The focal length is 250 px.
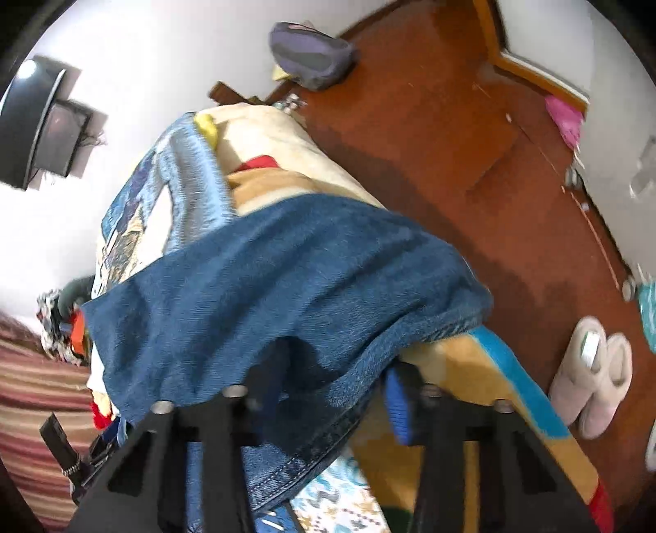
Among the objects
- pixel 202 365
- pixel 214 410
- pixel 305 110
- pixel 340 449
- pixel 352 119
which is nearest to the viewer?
pixel 214 410

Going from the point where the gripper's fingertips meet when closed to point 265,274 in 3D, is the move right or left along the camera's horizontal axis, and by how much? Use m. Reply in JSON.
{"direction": "left", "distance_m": 0.033}

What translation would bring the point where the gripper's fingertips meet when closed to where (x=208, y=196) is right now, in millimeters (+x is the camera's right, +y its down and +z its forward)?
(-122, -116, 89)

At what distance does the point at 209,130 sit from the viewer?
31.9cm

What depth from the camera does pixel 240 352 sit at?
0.11 m

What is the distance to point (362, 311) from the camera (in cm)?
10.3

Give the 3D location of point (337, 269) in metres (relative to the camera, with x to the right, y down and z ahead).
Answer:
(0.003, -0.003, 0.108)

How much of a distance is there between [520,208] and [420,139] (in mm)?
394

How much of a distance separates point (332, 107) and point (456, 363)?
46.08 inches

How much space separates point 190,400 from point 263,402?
64 mm

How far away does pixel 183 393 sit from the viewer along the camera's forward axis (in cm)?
10.2

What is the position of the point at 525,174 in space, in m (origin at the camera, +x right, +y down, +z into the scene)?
(0.541, -0.286, 0.502)

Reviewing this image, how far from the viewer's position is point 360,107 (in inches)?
34.05

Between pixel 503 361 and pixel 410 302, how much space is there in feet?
0.18

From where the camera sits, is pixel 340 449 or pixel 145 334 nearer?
pixel 340 449

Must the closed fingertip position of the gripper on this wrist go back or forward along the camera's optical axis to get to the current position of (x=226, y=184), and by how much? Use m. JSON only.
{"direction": "forward", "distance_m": 0.082}

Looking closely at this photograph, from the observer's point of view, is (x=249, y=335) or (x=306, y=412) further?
(x=249, y=335)

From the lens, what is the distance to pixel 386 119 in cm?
78.5

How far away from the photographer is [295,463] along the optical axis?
0.256 feet

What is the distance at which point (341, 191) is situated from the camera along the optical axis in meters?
0.23

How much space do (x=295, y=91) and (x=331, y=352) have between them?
1.51m

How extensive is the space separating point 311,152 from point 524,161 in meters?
0.64

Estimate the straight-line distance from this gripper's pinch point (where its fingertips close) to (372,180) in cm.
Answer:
74.5

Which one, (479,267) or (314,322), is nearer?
(314,322)

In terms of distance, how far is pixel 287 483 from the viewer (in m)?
0.07

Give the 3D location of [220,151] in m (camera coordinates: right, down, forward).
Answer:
(-0.163, -0.183, 0.312)

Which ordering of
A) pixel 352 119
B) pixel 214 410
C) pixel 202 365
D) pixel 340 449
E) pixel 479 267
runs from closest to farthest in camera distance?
1. pixel 214 410
2. pixel 340 449
3. pixel 202 365
4. pixel 479 267
5. pixel 352 119
